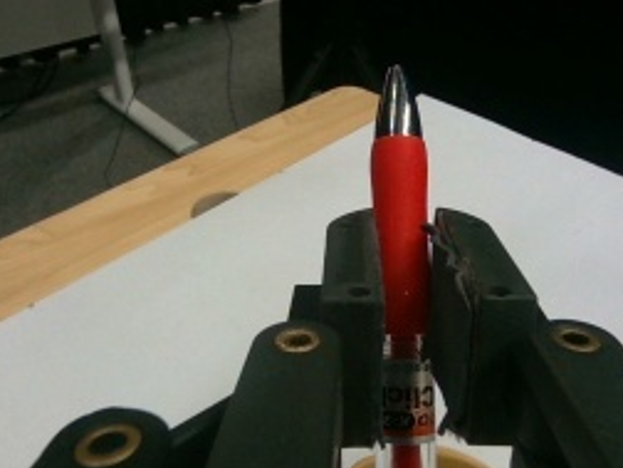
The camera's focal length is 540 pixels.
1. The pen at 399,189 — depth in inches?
I'd say 3.7 inches.
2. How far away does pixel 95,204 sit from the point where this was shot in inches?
Looks like 17.3 inches.
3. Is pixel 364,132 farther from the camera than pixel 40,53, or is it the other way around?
Pixel 40,53 is the more distant one.
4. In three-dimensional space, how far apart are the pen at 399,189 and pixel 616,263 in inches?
Just about 13.1 inches.
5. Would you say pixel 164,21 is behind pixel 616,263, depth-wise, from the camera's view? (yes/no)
yes
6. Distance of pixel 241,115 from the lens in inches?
Pixel 241,115 sits about 73.8 inches away.
